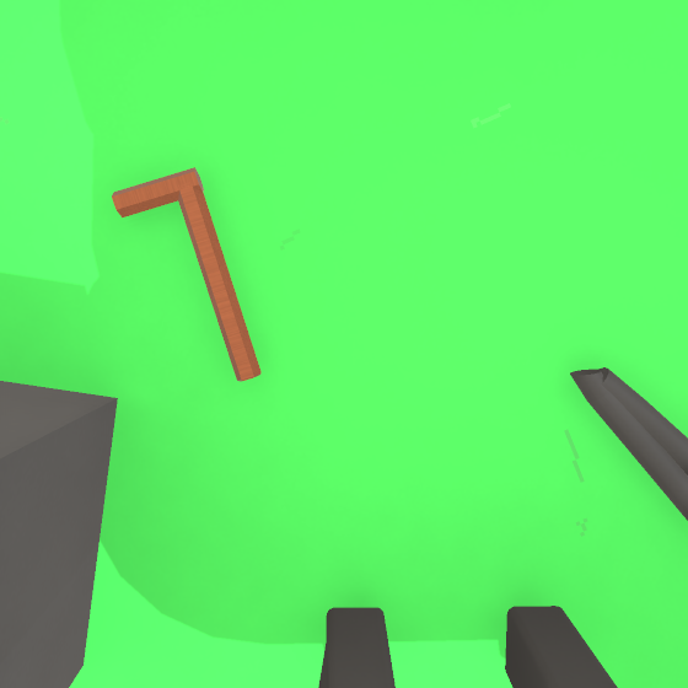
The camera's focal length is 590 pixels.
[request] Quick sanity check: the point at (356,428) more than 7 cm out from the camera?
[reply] Yes.
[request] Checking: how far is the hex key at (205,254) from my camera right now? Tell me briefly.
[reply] Roughly 9.2 cm from the viewpoint.
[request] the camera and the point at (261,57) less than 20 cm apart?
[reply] Yes.
